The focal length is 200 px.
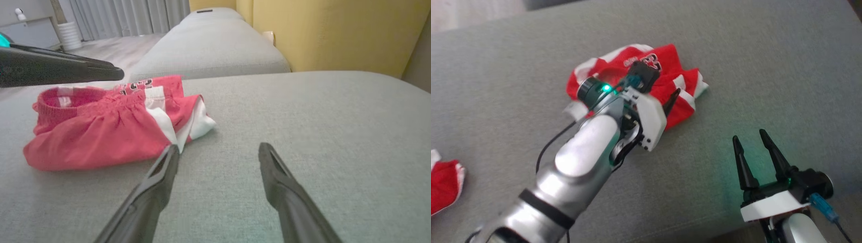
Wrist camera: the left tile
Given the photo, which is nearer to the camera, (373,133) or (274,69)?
(373,133)

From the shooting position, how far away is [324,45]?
0.560 m

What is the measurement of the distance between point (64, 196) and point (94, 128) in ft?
0.243

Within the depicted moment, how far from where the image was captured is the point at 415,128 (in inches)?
9.45

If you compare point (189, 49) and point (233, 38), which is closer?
point (189, 49)

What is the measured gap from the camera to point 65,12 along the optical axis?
314.9 cm

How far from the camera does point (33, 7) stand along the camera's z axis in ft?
8.655

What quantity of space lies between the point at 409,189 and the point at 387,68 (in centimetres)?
55.7

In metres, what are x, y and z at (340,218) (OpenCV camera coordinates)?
(0.104, 0.080, 0.156)

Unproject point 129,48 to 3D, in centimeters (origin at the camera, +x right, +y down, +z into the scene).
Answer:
(-115.4, -97.4, 270.0)

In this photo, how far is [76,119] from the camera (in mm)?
207

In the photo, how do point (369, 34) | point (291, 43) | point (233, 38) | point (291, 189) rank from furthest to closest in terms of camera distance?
point (233, 38), point (291, 43), point (369, 34), point (291, 189)

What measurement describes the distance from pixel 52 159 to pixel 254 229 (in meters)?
0.203

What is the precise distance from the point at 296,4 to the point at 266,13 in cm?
47.1

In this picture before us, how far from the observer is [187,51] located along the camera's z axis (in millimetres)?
722

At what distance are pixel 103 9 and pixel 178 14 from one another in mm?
1283

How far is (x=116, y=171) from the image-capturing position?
0.209 m

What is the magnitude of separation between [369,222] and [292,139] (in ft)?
0.352

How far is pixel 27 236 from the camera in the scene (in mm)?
161

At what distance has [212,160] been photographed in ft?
0.700

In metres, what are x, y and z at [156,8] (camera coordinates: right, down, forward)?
(-1.009, -1.923, 3.462)

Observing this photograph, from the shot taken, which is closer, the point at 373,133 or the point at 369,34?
the point at 373,133

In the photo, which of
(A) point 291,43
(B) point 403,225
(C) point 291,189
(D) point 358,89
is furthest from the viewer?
(A) point 291,43
